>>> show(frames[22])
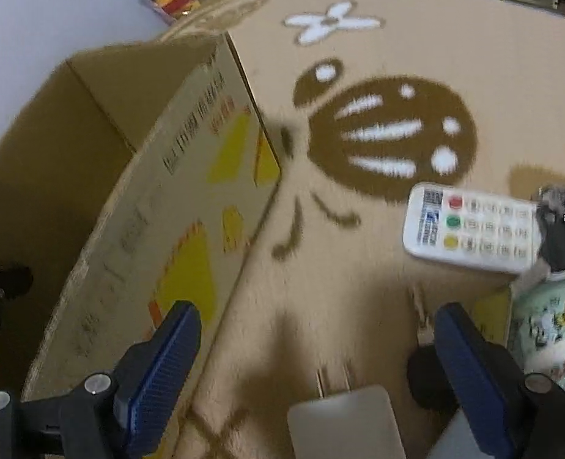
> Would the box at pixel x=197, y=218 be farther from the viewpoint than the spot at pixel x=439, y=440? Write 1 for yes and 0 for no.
1
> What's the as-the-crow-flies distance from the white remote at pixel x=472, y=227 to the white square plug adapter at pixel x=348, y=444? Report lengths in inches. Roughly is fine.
5
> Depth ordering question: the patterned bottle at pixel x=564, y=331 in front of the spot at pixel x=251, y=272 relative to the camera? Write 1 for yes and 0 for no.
1
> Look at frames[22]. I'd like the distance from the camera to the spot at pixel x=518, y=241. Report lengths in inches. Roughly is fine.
6
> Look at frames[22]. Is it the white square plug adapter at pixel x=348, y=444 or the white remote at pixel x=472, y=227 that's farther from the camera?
white remote
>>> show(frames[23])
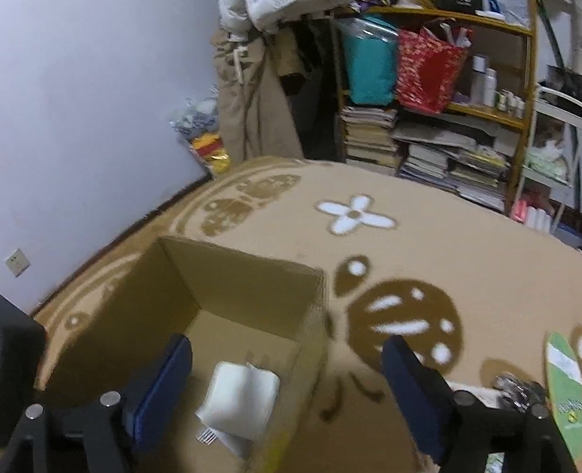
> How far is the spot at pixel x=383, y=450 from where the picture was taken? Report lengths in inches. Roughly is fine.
7
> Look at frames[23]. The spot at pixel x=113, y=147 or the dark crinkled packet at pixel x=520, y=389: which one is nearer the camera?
dark crinkled packet at pixel x=520, y=389
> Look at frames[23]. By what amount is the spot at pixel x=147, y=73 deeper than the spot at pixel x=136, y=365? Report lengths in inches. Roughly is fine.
29
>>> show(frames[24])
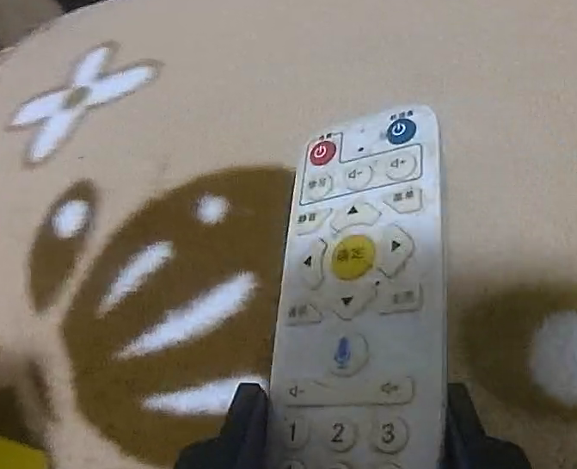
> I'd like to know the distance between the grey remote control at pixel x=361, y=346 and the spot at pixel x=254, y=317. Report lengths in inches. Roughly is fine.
2
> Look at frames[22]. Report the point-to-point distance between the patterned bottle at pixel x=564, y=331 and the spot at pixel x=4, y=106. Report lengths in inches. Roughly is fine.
51
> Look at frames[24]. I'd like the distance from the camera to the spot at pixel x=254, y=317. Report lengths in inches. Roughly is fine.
7
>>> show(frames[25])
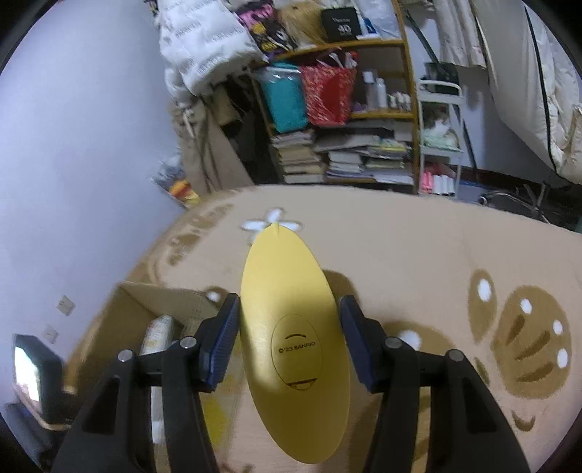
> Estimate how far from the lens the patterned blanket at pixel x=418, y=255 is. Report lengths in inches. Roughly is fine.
10
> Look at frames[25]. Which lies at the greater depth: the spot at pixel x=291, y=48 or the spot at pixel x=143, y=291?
spot at pixel x=291, y=48
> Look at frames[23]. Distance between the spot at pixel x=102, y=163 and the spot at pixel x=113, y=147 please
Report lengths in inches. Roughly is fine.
3
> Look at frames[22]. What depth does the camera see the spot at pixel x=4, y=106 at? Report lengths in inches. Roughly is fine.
34
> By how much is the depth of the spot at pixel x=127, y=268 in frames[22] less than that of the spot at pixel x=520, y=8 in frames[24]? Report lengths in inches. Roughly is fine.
3
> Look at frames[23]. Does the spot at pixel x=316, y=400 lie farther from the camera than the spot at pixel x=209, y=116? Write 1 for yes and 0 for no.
0
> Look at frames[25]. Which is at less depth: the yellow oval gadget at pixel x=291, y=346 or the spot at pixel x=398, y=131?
yellow oval gadget at pixel x=291, y=346
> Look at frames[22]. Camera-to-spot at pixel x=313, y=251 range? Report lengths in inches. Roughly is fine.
8
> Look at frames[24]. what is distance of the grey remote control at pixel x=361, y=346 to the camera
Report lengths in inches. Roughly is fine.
5
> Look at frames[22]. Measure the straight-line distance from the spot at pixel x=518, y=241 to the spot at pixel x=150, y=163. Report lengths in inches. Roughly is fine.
7
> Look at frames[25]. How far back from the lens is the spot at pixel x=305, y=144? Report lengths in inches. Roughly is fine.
38
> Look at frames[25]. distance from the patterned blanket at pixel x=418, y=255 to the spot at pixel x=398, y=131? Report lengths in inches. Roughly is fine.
32
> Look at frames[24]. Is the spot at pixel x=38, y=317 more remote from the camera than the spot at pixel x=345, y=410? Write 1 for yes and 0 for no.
1
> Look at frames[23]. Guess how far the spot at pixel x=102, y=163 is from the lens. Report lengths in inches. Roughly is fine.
37
